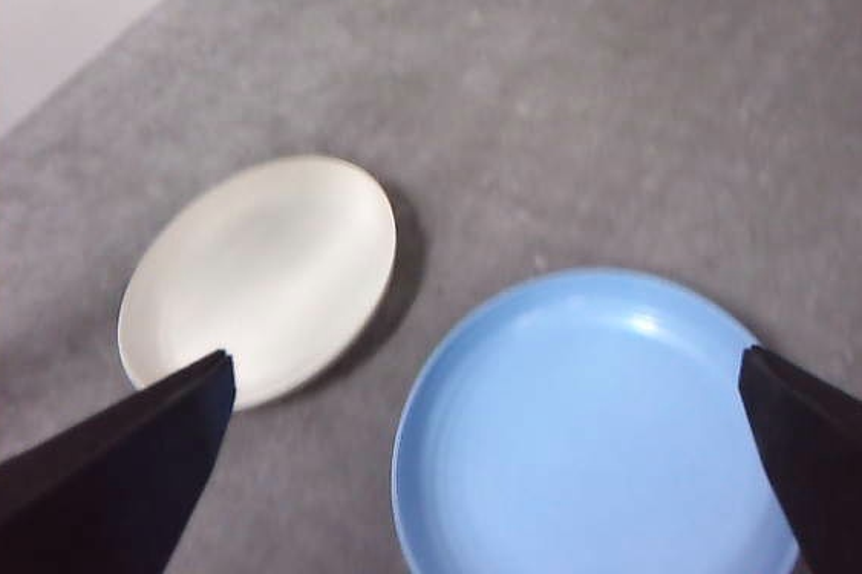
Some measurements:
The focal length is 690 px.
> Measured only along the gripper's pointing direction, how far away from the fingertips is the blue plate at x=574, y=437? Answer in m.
0.187 meters
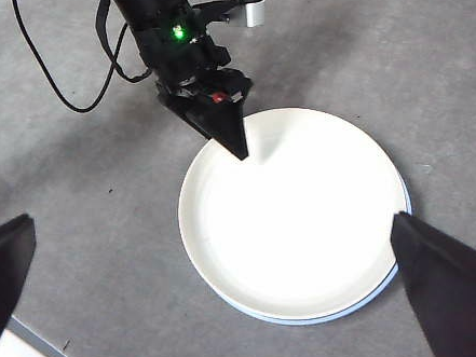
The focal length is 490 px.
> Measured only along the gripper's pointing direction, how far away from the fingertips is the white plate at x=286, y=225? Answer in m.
0.281 meters
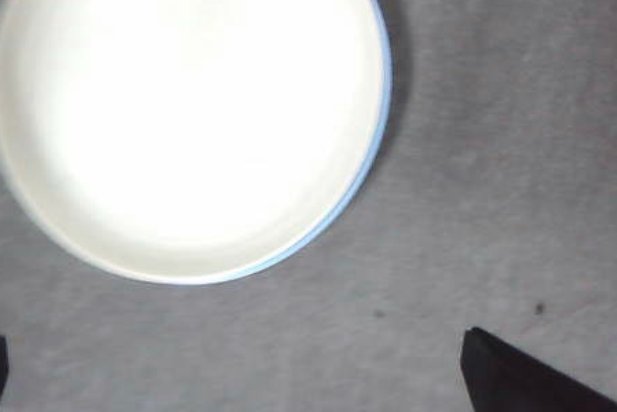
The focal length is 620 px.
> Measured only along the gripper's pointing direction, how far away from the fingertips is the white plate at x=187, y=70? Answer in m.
0.242 meters
